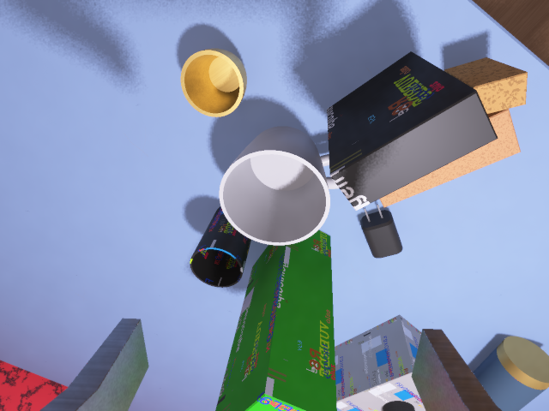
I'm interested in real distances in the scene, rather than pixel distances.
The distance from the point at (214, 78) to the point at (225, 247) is 0.149 metres.
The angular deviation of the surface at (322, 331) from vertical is 0 degrees.
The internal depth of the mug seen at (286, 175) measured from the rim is 0.074 metres.
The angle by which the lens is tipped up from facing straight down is 34 degrees.
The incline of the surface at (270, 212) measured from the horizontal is 83 degrees.
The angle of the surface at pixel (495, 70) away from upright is 0 degrees.
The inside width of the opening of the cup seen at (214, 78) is 0.042 metres.
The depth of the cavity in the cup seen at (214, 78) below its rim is 0.041 metres.
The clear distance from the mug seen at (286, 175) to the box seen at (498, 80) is 0.081 metres.
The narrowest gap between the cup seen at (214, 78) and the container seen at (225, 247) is 0.108 metres.
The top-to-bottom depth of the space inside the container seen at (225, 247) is 0.075 metres.
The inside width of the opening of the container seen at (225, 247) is 0.047 metres.
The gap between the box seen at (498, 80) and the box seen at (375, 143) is 0.013 metres.
